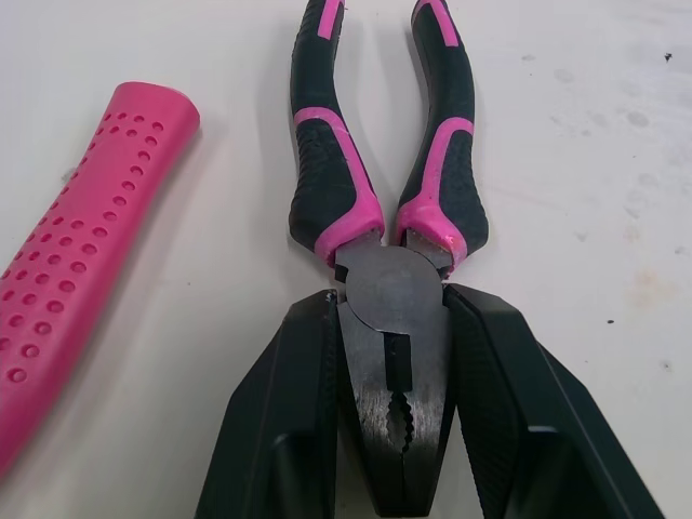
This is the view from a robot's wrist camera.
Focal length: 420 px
Input: depth of the pink-and-black pliers seen at (377, 217)
A rough figure will do.
Output: roughly 10 centimetres
Input: Estimate the distance between the camera and pixel (224, 171). A rough figure will do.
Output: roughly 12 centimetres
Input: Tell me if pixel (265, 148) is farther away than pixel (315, 185).
Output: yep
Input: Please give distance of the pink-and-black pliers seen at (377, 217) from pixel (265, 78). A rough figure will do.
Output: roughly 7 centimetres
Input: What's the distance from my viewpoint to pixel (265, 78)? A rough figure will do.
Output: roughly 14 centimetres
Input: Estimate the distance between the camera and pixel (74, 184). A rough figure will do.
Output: roughly 10 centimetres
